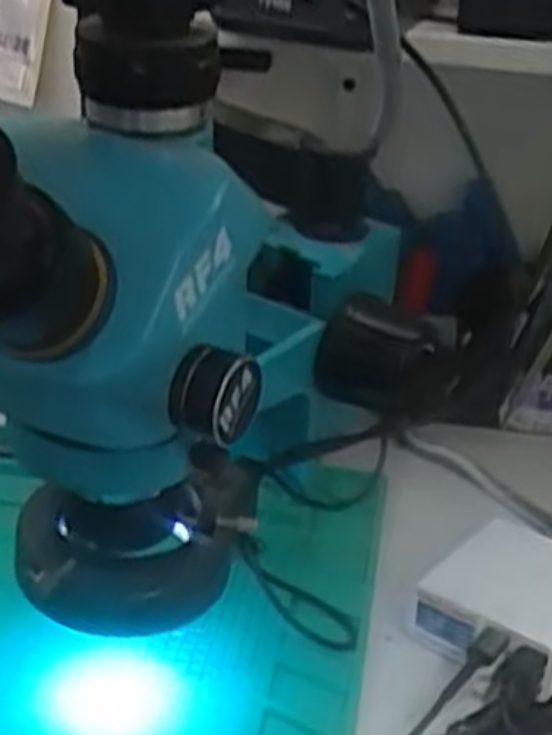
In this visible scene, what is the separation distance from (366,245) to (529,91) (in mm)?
195

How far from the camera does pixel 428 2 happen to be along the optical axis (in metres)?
0.665

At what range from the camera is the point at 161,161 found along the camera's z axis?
39.5 cm

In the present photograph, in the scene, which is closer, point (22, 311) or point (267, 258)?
point (22, 311)

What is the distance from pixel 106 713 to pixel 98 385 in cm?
23.1

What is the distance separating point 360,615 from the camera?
0.575 metres

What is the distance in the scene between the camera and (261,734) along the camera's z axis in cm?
49.1

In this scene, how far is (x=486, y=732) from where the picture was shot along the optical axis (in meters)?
0.488

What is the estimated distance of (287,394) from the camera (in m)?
0.488

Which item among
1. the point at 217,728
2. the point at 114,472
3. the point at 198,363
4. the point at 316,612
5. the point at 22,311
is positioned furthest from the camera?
the point at 316,612

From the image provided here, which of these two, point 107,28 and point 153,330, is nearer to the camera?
point 153,330

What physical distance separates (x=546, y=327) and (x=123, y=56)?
436 mm

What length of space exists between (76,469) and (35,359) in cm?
8.8

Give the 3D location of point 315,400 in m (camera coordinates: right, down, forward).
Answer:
(0.020, 0.017, 0.520)

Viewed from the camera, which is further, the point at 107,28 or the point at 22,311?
the point at 107,28

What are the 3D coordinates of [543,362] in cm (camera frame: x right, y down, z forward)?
(19.5, -0.3, 76.0)

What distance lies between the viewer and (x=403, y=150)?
786mm

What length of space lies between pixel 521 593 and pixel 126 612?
0.707ft

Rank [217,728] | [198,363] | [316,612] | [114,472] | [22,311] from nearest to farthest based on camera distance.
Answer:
[22,311] < [198,363] < [114,472] < [217,728] < [316,612]

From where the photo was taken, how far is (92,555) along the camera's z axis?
443 mm

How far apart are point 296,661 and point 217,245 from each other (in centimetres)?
26.2

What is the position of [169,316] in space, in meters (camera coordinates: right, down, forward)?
(-0.035, -0.016, 0.345)

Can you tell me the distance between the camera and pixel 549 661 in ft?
1.647
